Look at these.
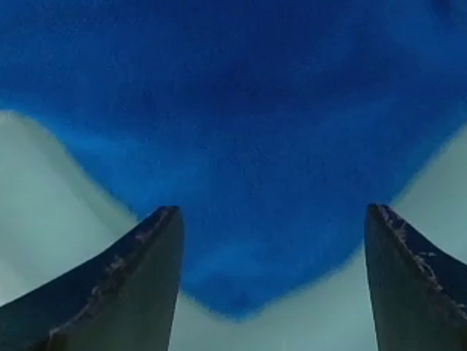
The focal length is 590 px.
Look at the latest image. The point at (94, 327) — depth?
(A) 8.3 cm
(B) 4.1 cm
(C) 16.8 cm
(A) 8.3 cm
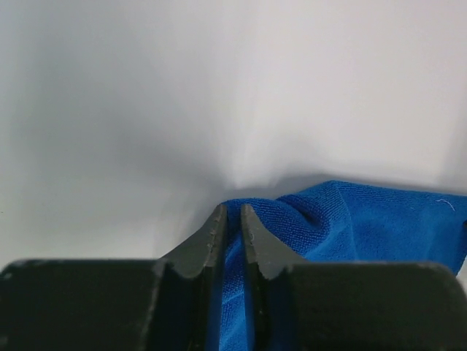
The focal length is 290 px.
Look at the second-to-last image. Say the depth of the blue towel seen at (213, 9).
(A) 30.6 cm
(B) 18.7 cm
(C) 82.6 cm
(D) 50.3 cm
(B) 18.7 cm
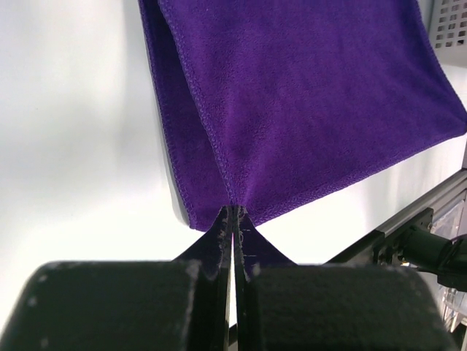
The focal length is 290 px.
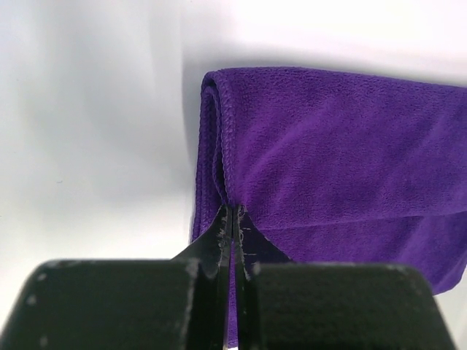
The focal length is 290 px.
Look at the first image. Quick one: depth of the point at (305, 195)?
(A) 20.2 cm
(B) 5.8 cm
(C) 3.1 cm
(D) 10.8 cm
(A) 20.2 cm
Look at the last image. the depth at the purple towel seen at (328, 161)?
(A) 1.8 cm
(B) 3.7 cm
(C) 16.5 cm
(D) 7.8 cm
(C) 16.5 cm
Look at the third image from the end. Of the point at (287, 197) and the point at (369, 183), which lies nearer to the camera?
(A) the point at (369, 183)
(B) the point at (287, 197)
(B) the point at (287, 197)
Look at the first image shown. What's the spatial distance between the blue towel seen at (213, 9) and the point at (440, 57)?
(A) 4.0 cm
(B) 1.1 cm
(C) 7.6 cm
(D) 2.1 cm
(C) 7.6 cm
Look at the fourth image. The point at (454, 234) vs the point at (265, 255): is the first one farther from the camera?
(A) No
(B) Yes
(B) Yes
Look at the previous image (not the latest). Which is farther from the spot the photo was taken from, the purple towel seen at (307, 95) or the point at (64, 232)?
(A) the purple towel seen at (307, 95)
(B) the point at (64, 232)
(A) the purple towel seen at (307, 95)
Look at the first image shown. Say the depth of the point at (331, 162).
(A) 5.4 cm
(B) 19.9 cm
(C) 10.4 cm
(B) 19.9 cm
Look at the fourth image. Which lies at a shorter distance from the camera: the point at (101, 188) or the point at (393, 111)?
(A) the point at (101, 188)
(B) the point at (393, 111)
(A) the point at (101, 188)
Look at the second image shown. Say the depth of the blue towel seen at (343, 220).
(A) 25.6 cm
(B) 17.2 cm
(B) 17.2 cm
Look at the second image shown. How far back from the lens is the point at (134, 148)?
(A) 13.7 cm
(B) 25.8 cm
(A) 13.7 cm
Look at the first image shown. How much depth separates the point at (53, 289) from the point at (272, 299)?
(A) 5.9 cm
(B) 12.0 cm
(B) 12.0 cm
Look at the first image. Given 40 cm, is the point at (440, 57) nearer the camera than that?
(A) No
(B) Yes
(B) Yes
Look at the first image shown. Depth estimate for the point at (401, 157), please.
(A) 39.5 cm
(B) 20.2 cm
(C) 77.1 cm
(B) 20.2 cm
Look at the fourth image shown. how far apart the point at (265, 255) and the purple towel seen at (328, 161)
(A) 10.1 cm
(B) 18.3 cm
(A) 10.1 cm
